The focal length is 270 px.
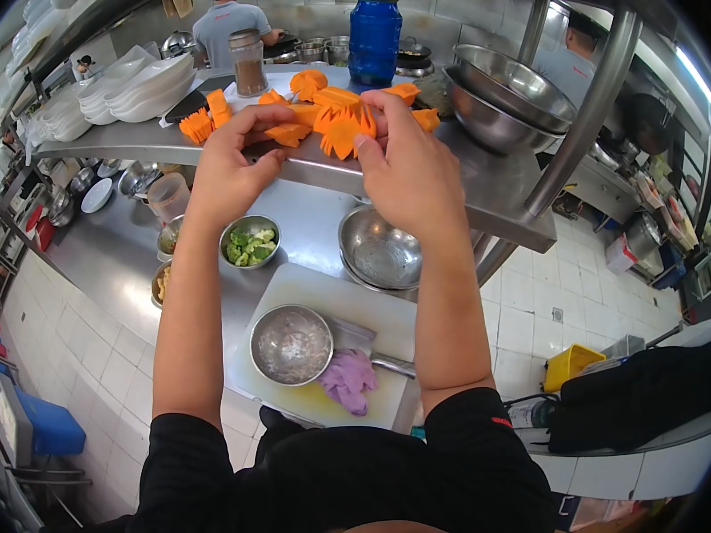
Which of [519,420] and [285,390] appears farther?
[519,420]

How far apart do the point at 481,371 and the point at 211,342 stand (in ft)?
0.999

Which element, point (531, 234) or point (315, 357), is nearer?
point (531, 234)

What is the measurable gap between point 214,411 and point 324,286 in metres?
0.422

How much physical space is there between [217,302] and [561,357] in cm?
176.4

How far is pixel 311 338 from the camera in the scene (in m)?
0.603

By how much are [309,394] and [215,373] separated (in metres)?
0.318

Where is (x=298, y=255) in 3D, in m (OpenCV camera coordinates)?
(-0.159, -0.029, 0.752)

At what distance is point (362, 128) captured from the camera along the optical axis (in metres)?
0.221

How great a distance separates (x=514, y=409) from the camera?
3.547 ft

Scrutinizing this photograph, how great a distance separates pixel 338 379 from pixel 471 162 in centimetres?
45.1

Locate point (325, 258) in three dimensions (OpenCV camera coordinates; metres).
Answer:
(-0.085, -0.023, 0.763)

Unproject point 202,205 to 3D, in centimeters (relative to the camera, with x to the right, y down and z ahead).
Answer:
(-13.4, -5.4, 20.8)

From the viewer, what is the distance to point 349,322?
2.067 ft

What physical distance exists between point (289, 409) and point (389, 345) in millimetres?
265

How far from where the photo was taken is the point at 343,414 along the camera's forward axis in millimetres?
529

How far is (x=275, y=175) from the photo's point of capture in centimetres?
23.1

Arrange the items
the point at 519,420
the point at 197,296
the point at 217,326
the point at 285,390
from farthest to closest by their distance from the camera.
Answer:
the point at 519,420
the point at 285,390
the point at 217,326
the point at 197,296

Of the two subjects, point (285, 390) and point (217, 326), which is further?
point (285, 390)

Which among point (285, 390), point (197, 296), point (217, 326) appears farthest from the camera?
point (285, 390)

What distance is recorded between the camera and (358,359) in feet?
1.801

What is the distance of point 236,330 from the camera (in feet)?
1.996

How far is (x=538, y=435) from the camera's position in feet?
2.922
